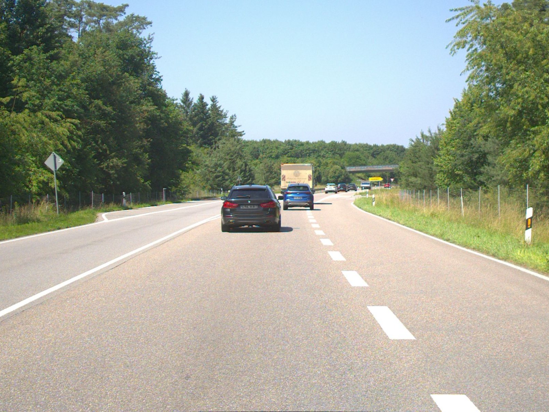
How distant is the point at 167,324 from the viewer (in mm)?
12317

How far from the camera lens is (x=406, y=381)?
29.6 feet

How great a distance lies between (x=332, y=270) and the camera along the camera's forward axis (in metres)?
19.9

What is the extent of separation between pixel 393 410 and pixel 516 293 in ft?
28.4

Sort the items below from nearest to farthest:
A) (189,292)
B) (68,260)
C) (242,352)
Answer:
1. (242,352)
2. (189,292)
3. (68,260)

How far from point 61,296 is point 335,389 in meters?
7.39

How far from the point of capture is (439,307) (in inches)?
563

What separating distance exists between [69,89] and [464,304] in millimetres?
57188

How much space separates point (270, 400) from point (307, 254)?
16335 millimetres

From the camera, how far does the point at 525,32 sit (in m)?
40.7

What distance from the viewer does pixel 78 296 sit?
15.3 m

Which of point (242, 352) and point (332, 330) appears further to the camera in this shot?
point (332, 330)

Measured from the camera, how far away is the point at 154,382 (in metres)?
8.84

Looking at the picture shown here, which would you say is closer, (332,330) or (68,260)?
(332,330)

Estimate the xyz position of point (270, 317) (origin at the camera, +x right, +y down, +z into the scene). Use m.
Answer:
(-0.04, 1.23, 13.03)

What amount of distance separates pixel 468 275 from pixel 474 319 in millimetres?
6207

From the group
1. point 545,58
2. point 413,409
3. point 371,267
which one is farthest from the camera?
point 545,58

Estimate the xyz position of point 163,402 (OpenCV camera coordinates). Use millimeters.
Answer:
(-761, 1338, 8078)

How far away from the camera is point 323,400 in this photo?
8.17 m

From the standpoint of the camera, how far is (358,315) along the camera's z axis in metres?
13.4

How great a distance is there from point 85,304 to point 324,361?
5.17 m

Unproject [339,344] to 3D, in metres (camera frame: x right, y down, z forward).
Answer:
(0.60, 1.27, 10.89)

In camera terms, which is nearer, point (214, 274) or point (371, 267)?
point (214, 274)
